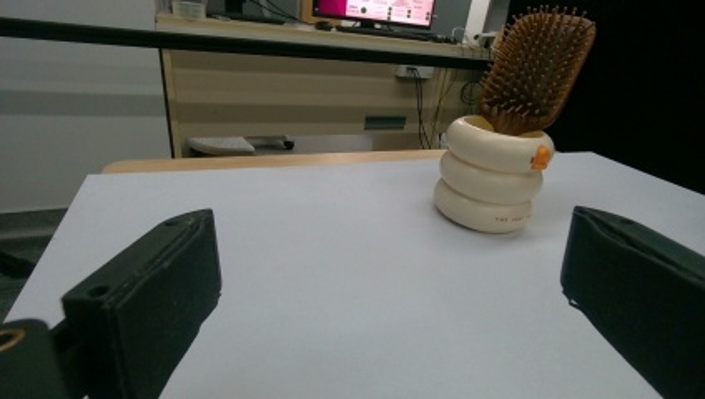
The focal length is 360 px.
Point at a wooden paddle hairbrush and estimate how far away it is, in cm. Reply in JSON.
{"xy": [544, 45], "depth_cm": 34.0}
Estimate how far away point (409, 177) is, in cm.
46.7
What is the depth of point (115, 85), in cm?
117.2
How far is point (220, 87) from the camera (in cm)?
133.4
